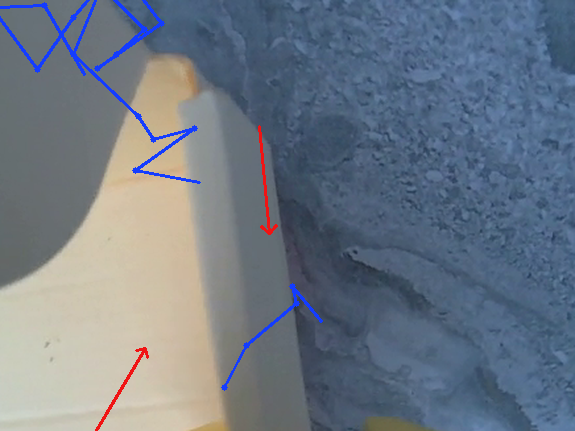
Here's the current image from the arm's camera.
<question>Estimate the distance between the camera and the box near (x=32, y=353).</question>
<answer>118 millimeters</answer>
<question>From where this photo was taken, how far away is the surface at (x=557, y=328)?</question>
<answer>109 millimeters</answer>
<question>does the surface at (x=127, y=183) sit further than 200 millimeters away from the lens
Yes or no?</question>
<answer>no</answer>
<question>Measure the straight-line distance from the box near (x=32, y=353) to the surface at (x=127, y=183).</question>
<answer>46 millimeters</answer>
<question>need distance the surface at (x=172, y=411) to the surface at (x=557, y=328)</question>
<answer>87 millimeters</answer>
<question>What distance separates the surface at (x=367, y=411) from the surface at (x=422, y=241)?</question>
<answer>42 millimeters</answer>
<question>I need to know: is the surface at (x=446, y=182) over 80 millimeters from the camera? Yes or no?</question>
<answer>yes</answer>
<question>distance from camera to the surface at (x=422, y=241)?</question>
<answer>111 millimeters</answer>
